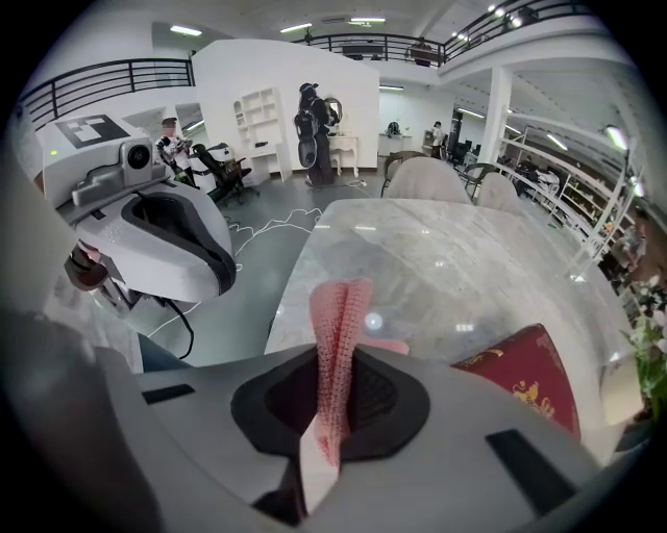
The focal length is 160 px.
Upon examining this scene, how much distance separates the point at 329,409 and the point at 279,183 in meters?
3.45

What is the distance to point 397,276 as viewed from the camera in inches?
7.98

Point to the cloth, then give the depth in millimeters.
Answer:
(341, 319), 91 millimeters

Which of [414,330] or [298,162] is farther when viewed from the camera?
[298,162]

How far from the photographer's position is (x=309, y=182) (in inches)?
99.44

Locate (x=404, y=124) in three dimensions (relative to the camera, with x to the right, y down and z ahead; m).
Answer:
(1.997, -4.110, 3.463)

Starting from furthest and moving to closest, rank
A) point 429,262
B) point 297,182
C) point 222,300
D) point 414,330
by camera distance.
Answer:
1. point 297,182
2. point 222,300
3. point 429,262
4. point 414,330

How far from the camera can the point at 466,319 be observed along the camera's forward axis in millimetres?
150

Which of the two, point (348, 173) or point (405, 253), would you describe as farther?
point (348, 173)

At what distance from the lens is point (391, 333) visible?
152mm

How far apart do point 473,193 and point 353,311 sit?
3.23 m

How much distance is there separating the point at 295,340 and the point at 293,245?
4.613 ft

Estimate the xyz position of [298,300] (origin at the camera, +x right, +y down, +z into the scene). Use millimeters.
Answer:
(-46, 44, 186)

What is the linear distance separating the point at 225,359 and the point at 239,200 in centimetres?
259.3

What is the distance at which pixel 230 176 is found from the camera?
2.08 m

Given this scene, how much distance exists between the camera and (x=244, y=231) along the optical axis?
1.70 metres

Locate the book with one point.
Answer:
(525, 374)

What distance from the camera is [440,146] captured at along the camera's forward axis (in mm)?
3410

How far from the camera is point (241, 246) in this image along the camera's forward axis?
1.51 metres
